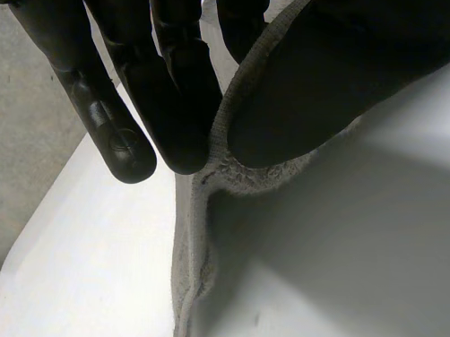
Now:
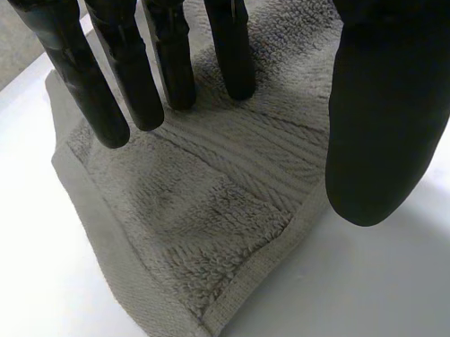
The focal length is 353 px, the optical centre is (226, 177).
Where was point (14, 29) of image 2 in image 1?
[50, 131]
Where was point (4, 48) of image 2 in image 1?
[44, 151]
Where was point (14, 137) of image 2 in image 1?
[66, 251]
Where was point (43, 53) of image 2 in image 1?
[78, 145]
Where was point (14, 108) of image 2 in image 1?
[62, 214]
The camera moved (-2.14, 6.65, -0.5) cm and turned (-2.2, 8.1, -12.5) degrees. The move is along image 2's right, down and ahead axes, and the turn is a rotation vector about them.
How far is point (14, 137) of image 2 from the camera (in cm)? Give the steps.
Match in image 1: (66, 251)
Lens distortion: small
Without the rotation = (66, 251) rotated by (2.2, -8.1, 12.5) degrees = (-9, 198)
Parallax in y = 198 - 137 = 61 px
Pixels from centre = 198 - 177 = 21 px
Depth = (focal length · move down - pixels from centre · move ahead) / parallax = (353 · 6.65 - 21 · (-0.5)) / 61 = (2347.45 - (-10.5)) / 61 = 2357.95 / 61 = 38.7 cm
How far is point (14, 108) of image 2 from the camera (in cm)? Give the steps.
Match in image 1: (62, 214)
Lens distortion: small
Without the rotation = (62, 214) rotated by (2.2, -8.1, 12.5) degrees = (-6, 158)
Parallax in y = 158 - 108 = 50 px
Pixels from centre = 158 - 177 = -19 px
Depth = (focal length · move down - pixels from centre · move ahead) / parallax = (353 · 6.65 - (-19) · (-0.5)) / 50 = (2347.45 - 9.5) / 50 = 2337.95 / 50 = 46.8 cm
